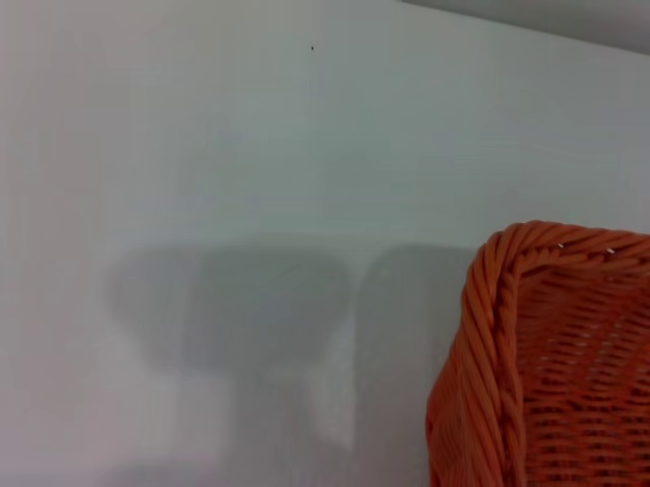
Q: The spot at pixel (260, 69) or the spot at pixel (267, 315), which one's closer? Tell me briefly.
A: Pretty sure it's the spot at pixel (267, 315).
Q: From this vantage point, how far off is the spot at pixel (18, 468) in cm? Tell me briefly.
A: Close to 22.7cm.
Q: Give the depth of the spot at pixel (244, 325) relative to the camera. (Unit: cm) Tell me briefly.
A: Roughly 26.9cm.
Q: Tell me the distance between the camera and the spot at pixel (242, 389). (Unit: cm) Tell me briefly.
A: It's about 25.8cm away.
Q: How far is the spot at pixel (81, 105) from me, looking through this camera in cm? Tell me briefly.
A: The depth is 29.2cm.
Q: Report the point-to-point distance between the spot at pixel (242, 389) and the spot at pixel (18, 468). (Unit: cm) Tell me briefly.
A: My estimate is 8.6cm.
